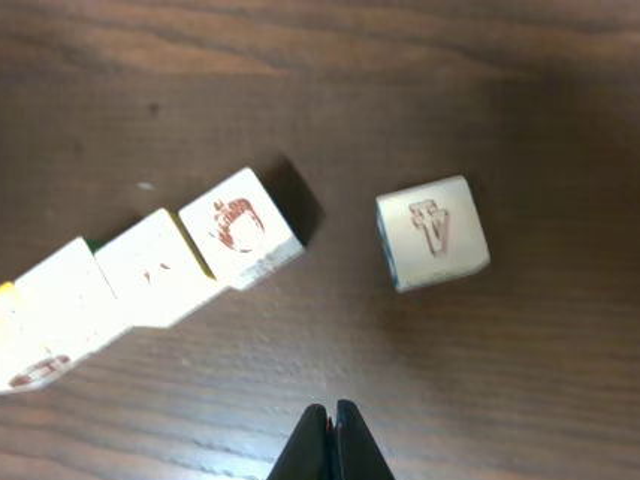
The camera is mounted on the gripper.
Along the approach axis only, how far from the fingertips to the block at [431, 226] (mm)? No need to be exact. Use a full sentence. Looking down the gripper's axis, the fingertips are behind the block at [431, 226] by 77 millimetres.
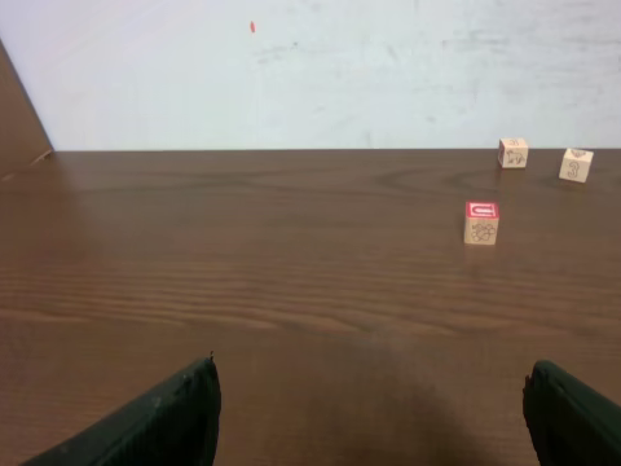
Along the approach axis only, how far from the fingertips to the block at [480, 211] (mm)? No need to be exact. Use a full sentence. Looking down the gripper's axis, the fingertips are behind the block at [480, 211] by 294 millimetres.
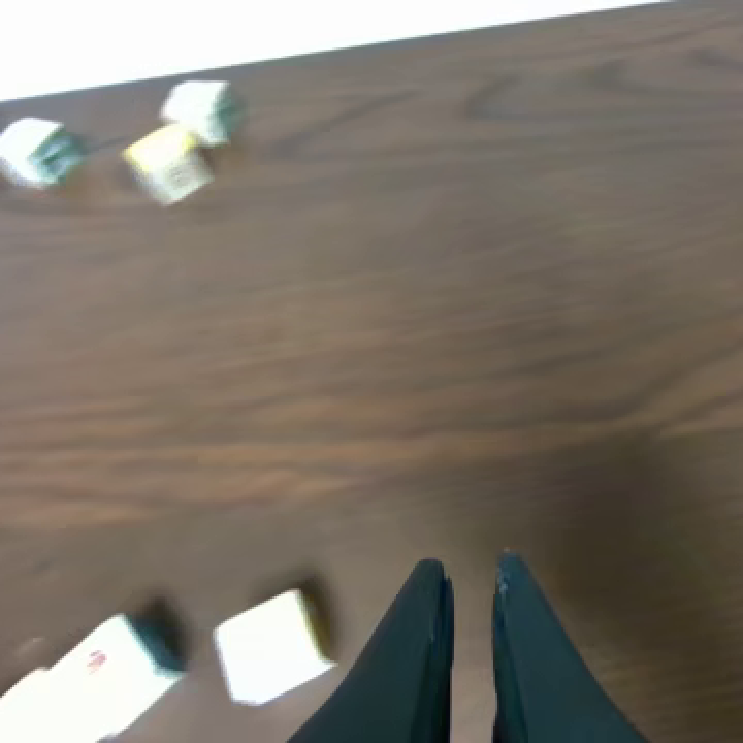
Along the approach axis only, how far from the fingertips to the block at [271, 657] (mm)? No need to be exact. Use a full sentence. Looking down the gripper's axis, the fingertips are behind the block at [271, 657] by 116 millimetres.
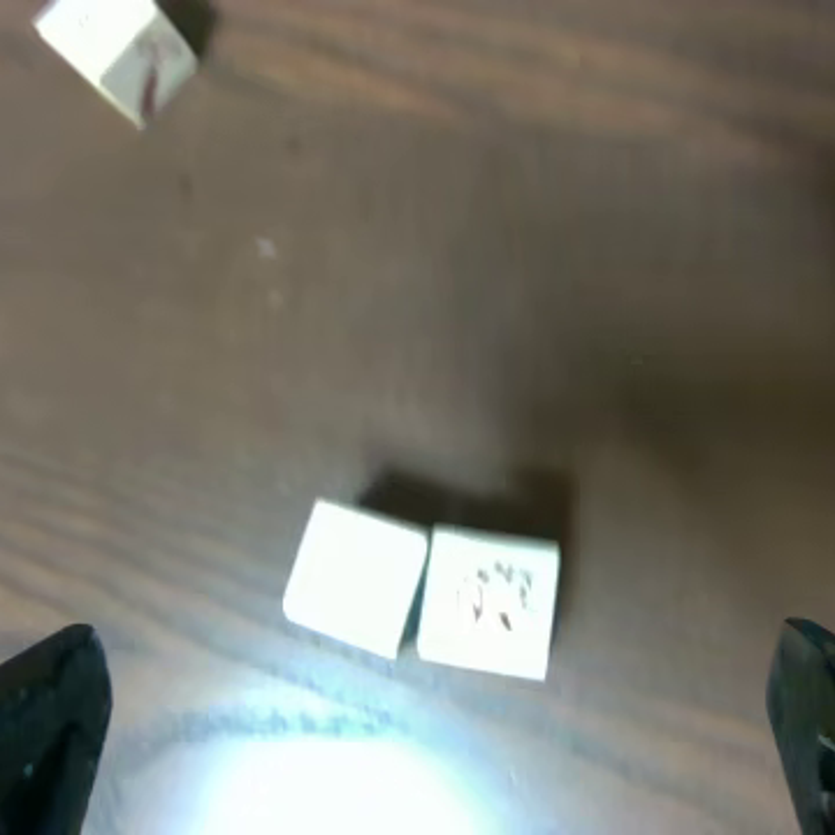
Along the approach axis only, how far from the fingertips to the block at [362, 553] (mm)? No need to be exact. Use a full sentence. Looking down the gripper's axis, the fingertips are behind the block at [362, 553] by 83 millimetres.
